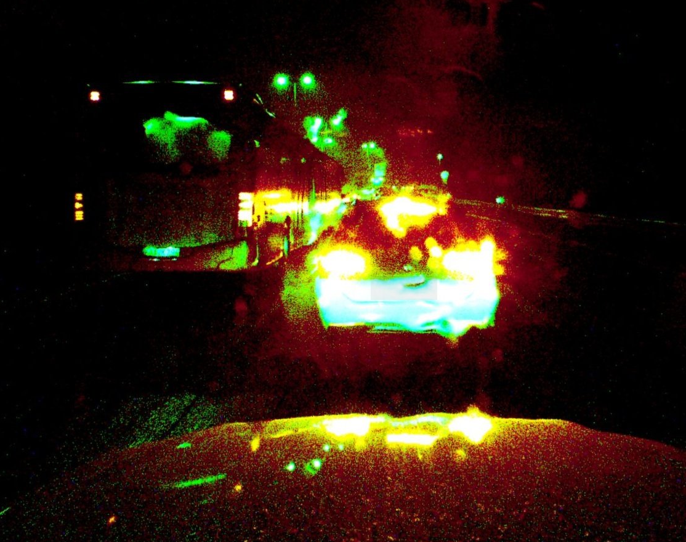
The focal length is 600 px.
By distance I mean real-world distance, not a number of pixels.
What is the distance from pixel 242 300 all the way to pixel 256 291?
2.05 feet

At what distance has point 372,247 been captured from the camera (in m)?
5.34

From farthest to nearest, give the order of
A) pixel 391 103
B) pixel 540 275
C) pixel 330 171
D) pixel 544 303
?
1. pixel 330 171
2. pixel 540 275
3. pixel 544 303
4. pixel 391 103

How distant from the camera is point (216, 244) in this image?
8417mm

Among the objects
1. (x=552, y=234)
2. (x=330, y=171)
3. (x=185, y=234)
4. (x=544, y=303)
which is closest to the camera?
(x=544, y=303)

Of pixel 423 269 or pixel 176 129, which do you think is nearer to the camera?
pixel 423 269

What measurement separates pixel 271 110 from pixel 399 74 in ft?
20.9

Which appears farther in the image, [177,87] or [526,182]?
[526,182]

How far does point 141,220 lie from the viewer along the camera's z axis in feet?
27.6

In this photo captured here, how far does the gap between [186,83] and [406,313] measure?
5.01 meters

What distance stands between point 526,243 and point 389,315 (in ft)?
39.4

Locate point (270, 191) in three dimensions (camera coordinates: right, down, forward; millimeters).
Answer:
(-1152, -1242, 9501)

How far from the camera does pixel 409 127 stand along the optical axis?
16.9 ft

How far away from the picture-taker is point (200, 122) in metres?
8.27

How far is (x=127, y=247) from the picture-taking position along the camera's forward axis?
8507mm

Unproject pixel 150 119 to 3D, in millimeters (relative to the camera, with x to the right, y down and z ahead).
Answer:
(-2670, -2057, 8262)

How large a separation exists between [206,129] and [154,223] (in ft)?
4.81

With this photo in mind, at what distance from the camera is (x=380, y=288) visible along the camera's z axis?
5.27 metres

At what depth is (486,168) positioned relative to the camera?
59447 millimetres

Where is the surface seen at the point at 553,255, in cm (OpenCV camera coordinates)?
(465, -30, 1305)

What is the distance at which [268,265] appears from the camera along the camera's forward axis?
9.81 metres

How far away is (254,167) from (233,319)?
85.5 inches

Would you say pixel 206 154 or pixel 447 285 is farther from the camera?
pixel 206 154
